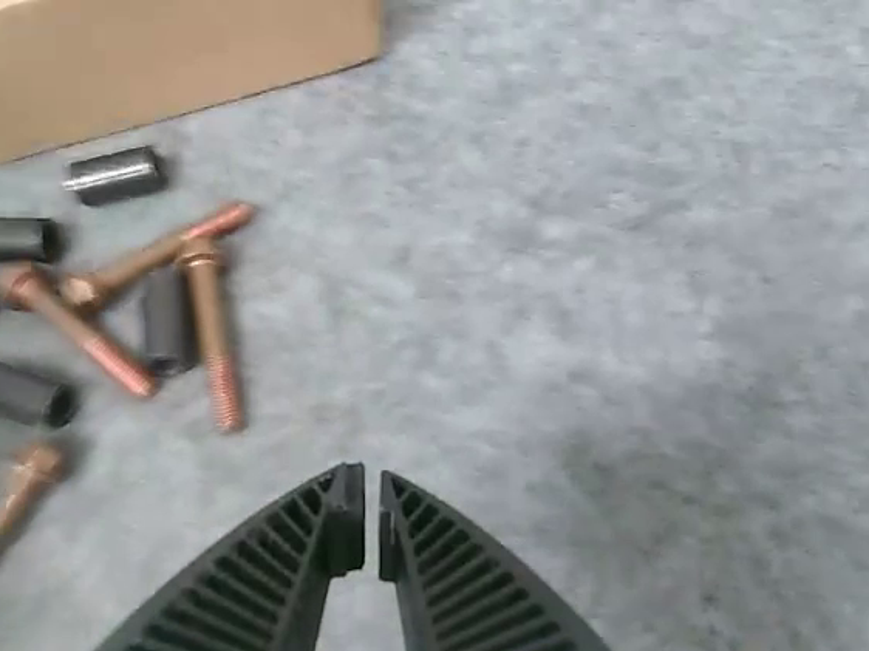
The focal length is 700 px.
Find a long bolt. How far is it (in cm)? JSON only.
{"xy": [87, 293], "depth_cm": 25.5}
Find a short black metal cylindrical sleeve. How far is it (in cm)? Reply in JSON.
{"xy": [28, 398], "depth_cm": 24.1}
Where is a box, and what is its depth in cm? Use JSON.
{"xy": [16, 78], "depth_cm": 25.6}
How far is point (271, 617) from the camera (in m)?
0.095
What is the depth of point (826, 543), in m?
0.217
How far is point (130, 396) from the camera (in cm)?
25.6
